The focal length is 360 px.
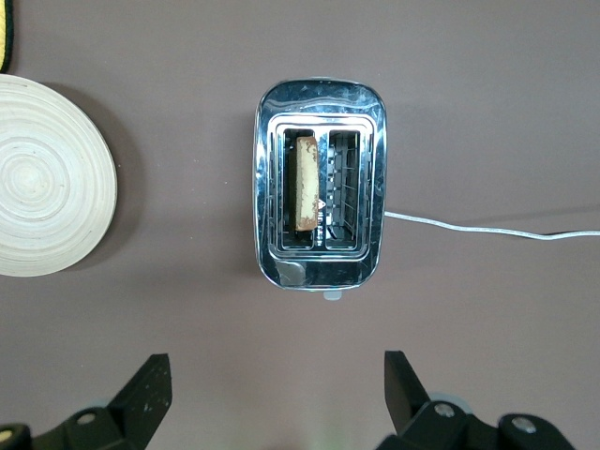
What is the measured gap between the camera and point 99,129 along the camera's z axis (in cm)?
57.5

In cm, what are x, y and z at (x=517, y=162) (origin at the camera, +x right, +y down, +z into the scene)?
(36.2, -10.7, 60.4)

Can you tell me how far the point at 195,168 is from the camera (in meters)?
0.59

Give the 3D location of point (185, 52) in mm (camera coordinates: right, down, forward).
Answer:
(-181, -271, 558)

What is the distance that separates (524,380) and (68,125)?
2.939 ft

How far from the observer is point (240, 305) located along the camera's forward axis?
0.63 metres

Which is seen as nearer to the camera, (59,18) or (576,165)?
(59,18)

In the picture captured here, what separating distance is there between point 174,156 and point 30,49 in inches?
10.44

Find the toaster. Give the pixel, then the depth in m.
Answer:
[318, 183], 0.388 m

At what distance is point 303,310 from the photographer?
0.64 metres

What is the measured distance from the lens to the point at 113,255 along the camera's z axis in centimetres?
60.9

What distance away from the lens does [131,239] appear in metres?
0.61

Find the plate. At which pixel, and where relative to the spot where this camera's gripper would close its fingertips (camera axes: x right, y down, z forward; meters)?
[52,177], offset (-0.387, -0.137, 0.407)

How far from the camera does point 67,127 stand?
0.54 metres

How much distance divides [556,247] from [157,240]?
689 millimetres

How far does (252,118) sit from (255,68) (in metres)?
0.08

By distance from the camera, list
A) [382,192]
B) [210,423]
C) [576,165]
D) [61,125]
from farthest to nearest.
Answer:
[210,423] > [576,165] > [61,125] > [382,192]

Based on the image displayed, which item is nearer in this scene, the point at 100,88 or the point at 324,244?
the point at 324,244

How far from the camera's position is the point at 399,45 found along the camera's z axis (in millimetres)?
567
